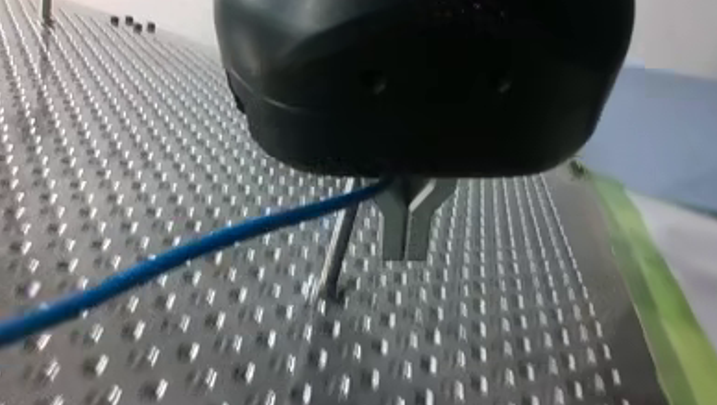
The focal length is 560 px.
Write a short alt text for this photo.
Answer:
A dark gripper with a blue cable beside it hangs over a metal board full of holes, with an upright rod standing behind it.
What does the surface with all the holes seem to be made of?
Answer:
It seems to be made of metal.
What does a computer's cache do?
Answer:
It keeps recently or often used data close at hand so that it can be fetched more quickly.
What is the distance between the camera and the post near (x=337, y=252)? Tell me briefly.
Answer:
Seen from the camera, the post near (x=337, y=252) lies at a depth of 23.9 centimetres.
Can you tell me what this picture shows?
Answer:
It shows a close view of a black rounded device with small grey jaws above a grey perforated board, with a blue cable crossing from the left, a thin post behind the jaws and a green strip along the right side.
